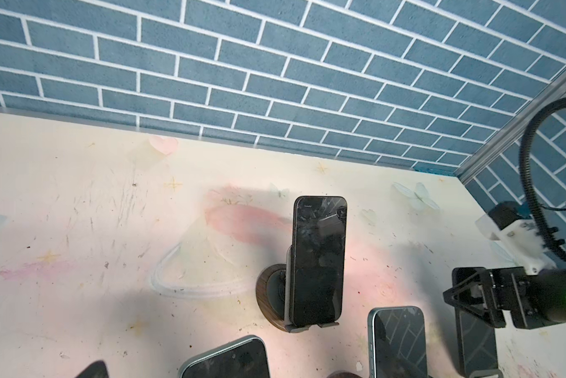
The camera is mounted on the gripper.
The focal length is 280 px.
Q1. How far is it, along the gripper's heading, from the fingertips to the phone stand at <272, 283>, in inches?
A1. Approximately 10.0 inches

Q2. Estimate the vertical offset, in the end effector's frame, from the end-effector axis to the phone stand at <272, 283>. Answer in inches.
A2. Down by 7.2 inches

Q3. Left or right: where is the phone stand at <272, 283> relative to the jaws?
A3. Right

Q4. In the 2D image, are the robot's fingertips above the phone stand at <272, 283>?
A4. No

